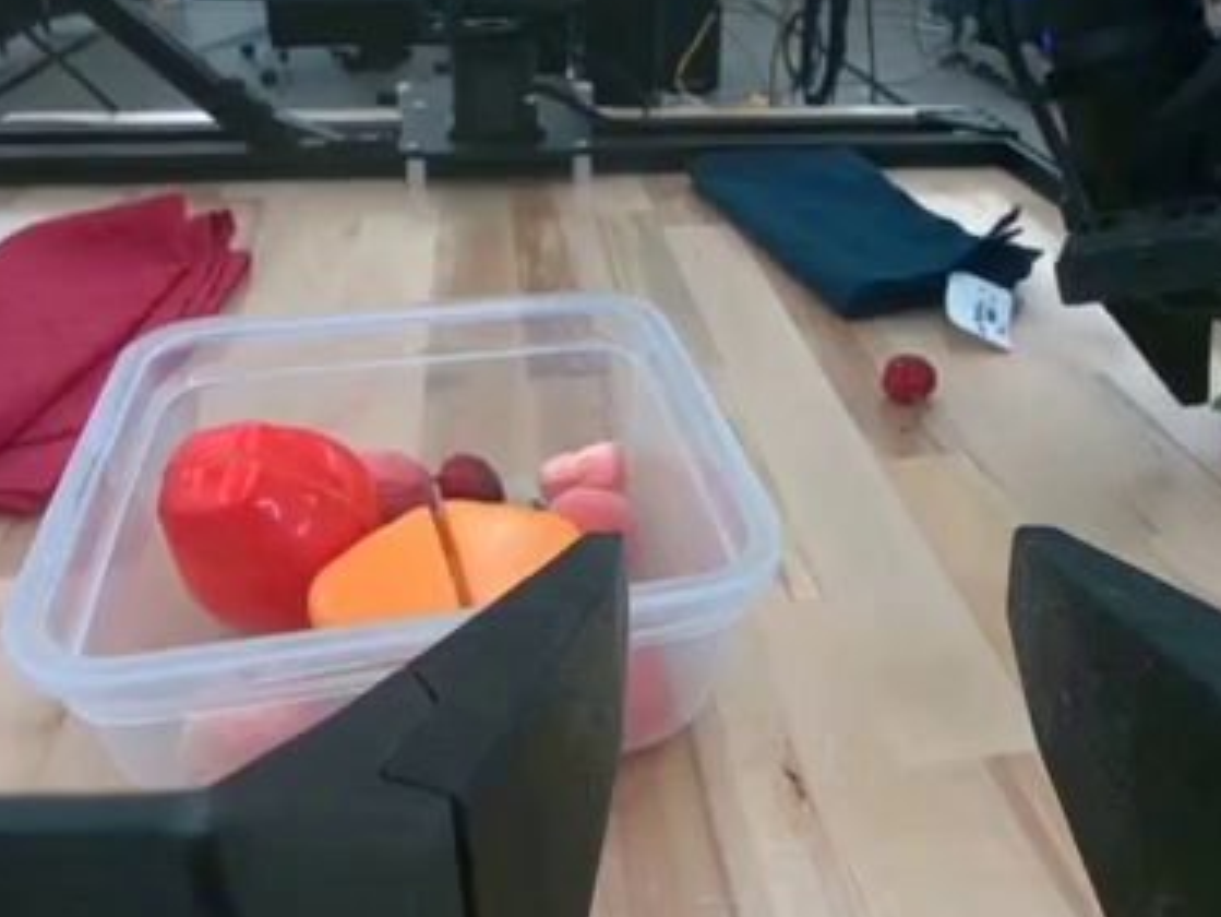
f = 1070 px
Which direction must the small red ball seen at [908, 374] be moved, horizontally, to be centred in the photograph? left
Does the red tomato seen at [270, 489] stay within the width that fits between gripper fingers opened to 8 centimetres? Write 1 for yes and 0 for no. 1
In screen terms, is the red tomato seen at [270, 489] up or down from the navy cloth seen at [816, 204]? down
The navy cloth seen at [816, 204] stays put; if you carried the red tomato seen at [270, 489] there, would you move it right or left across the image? right
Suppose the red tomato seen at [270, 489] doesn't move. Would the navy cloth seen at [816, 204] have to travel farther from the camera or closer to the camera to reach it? closer
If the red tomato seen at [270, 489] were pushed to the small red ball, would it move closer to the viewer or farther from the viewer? farther
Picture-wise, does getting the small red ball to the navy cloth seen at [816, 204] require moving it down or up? up
